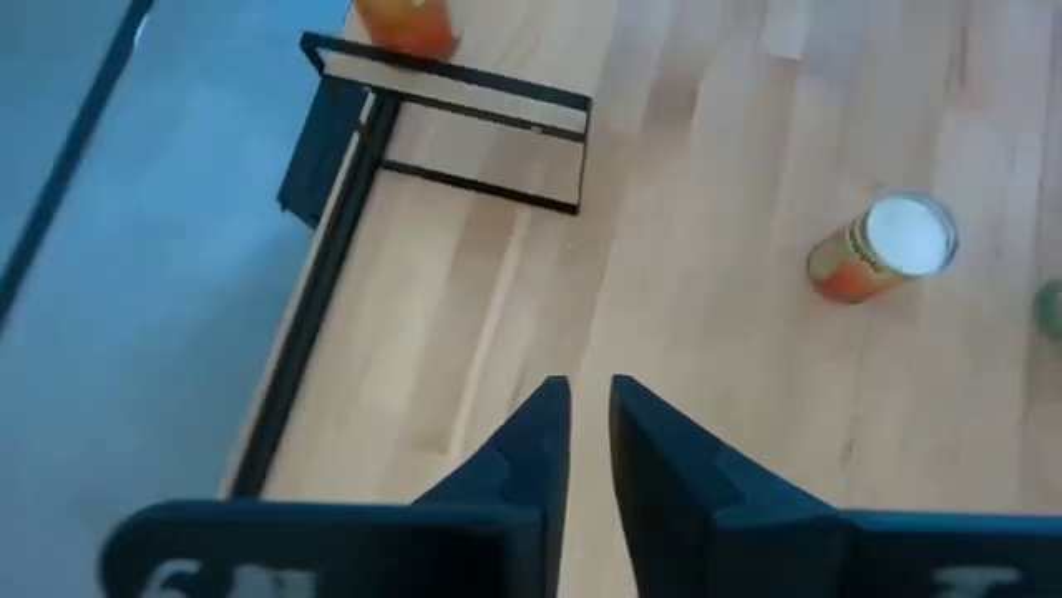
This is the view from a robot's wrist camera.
please estimate depth for the can at (893, 248) 0.397 meters.
the can at (893, 248) how wide 0.062 meters.
